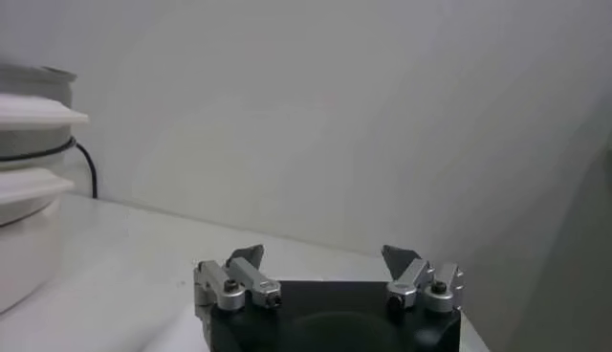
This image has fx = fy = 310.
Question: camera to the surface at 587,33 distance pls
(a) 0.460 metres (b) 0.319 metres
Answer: a

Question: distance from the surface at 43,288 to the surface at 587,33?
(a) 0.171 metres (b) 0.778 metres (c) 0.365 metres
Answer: b

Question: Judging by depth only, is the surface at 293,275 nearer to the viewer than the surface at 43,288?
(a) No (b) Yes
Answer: a

